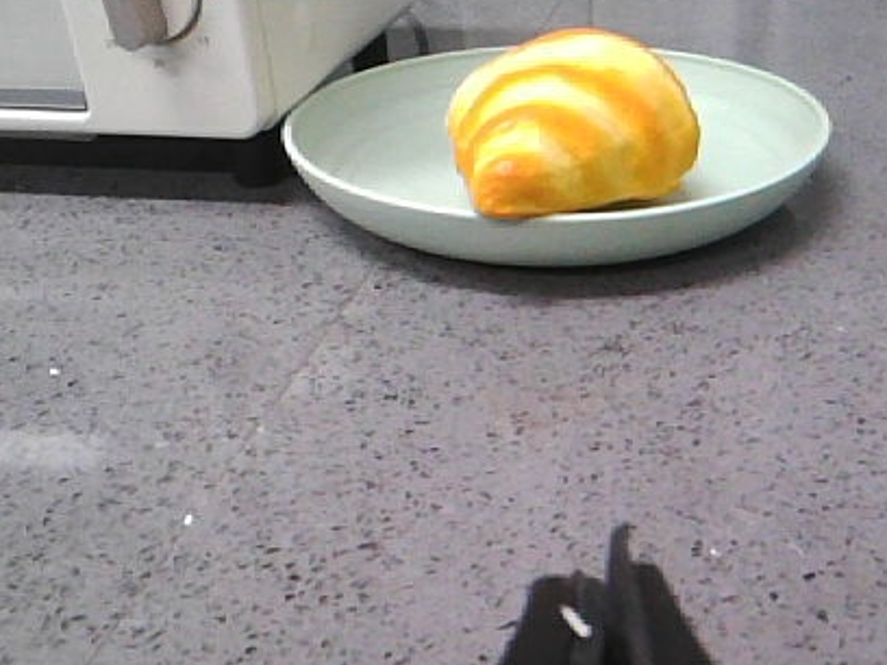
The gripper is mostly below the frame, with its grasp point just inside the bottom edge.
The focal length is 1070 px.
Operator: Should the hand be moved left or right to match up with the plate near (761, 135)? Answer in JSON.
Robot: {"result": "right"}
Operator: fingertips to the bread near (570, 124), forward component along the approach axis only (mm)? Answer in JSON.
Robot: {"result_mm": 217}
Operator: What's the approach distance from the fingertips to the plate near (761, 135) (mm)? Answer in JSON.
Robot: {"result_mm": 322}
